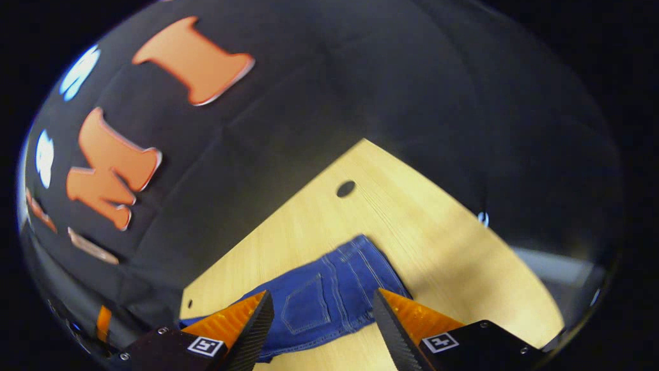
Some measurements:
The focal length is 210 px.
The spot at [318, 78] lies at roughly 46 centimetres from the camera.
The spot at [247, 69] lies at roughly 35 centimetres from the camera.
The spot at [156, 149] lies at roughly 35 centimetres from the camera.
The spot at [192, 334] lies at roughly 5 centimetres from the camera.
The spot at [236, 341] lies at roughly 6 centimetres from the camera.
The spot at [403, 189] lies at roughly 38 centimetres from the camera.
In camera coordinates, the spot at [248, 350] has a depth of 7 centimetres.
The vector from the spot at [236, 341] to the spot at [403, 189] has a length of 37 centimetres.
